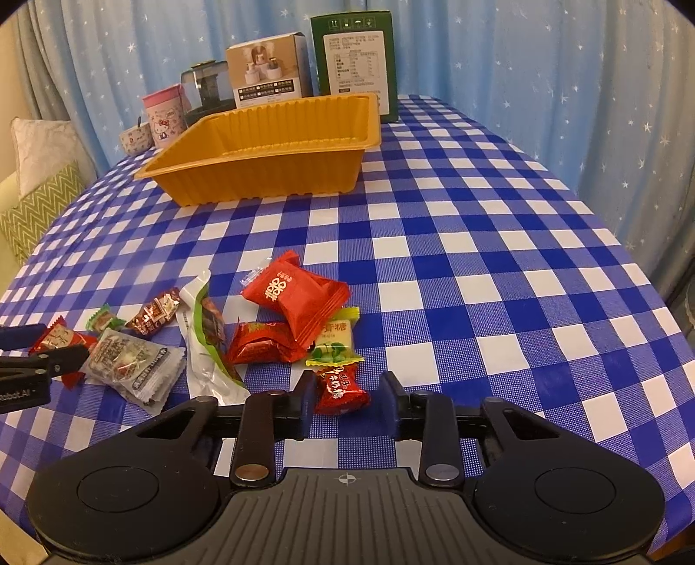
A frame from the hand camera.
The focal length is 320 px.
viewer distance to the small red candy at pixel (341, 389) (centimetres):
15.6
viewer distance to the surface at (400, 52) (centimetres):
61.0
viewer distance to the surface at (192, 194) (centimetres):
32.8
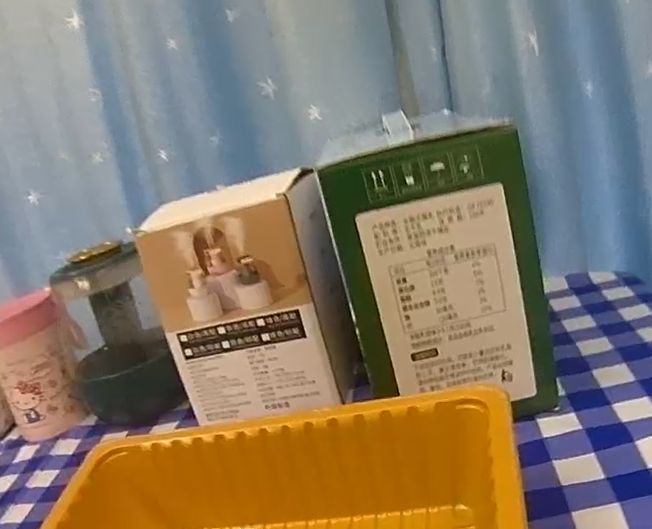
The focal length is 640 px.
viewer distance to the surface at (302, 474) (centimetres):
37.2
viewer distance to the surface at (336, 467) (centimetres):
36.6
viewer distance to the surface at (265, 54) (centimetres):
80.1
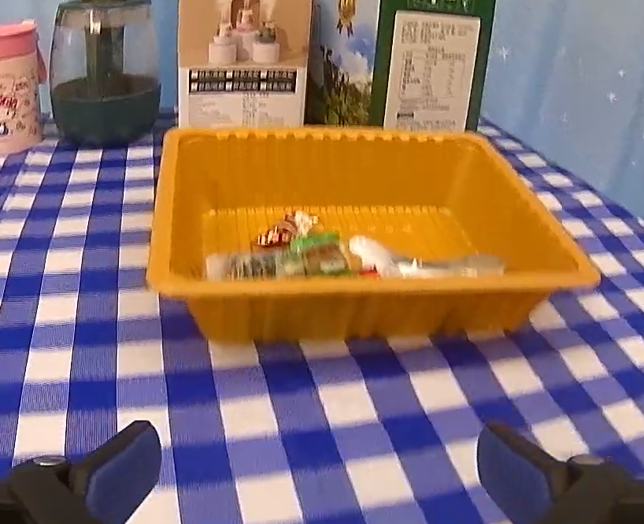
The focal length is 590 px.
viewer distance to the white carton at pixel (245, 47) (centimetres):
56.2
viewer distance to the shallow orange plastic tray at pixel (372, 309) (centimetres):
34.4
viewer distance to the wrapped snacks at pixel (335, 253) (centimetres):
33.6
